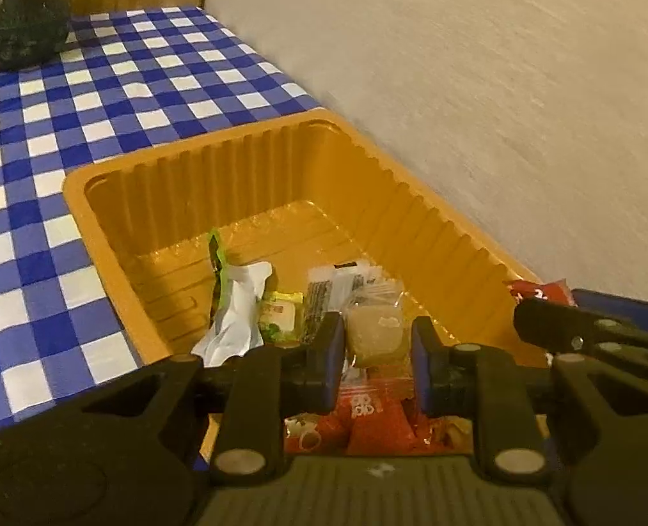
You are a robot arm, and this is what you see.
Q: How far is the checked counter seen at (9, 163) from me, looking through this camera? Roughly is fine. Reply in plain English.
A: In camera coordinates, the checked counter seen at (9, 163) has a depth of 34 centimetres.
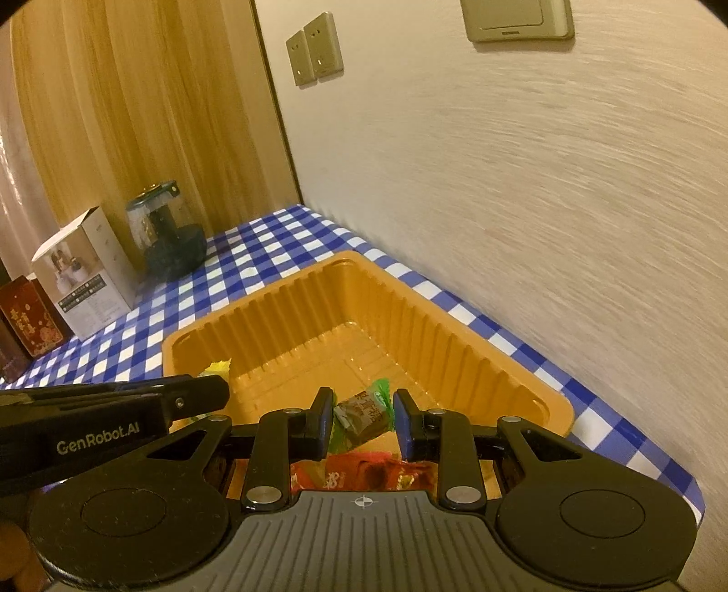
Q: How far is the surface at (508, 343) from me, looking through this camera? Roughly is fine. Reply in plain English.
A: In camera coordinates, the surface at (508, 343) has a depth of 29 centimetres.
